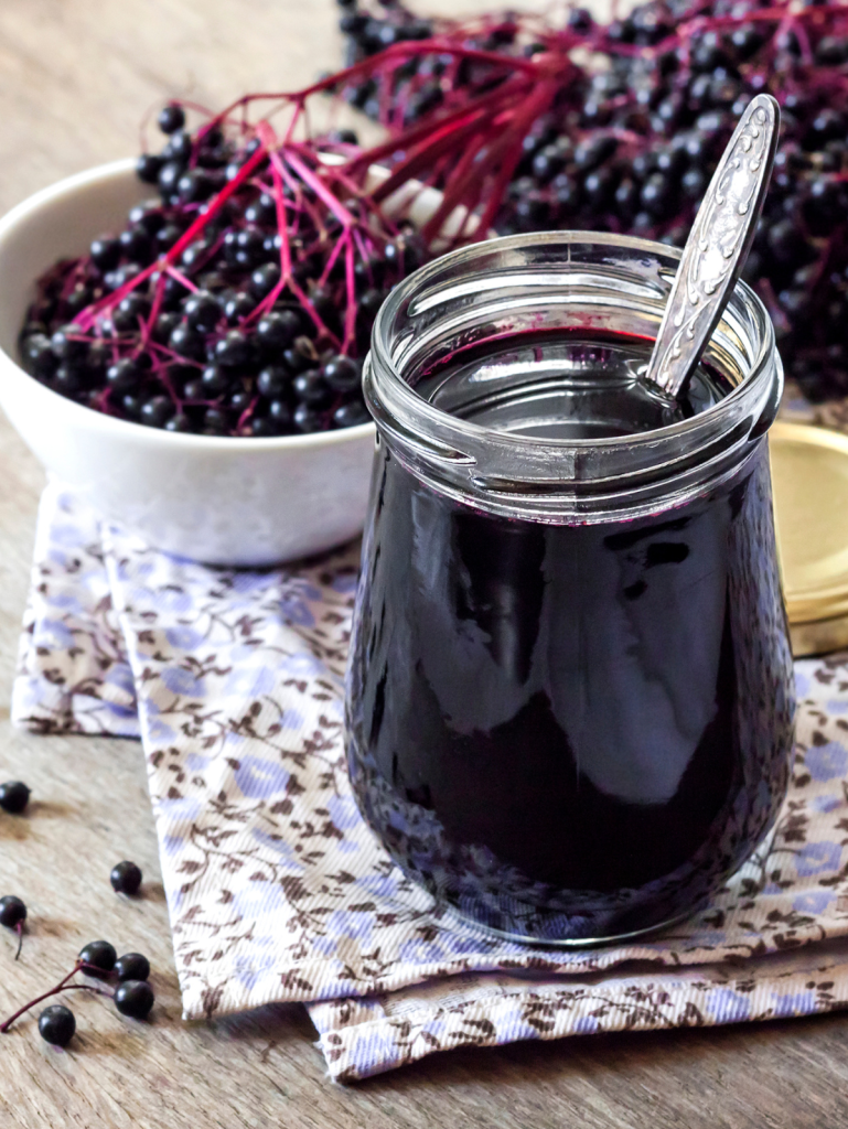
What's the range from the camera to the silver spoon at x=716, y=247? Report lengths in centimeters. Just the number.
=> 34.5
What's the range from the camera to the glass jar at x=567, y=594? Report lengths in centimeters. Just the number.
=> 34.0
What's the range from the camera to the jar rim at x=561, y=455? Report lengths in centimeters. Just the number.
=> 32.9
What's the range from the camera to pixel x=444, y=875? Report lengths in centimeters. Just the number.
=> 38.1
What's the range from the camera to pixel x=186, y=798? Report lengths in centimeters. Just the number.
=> 42.6
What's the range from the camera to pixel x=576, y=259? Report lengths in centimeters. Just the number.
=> 37.7
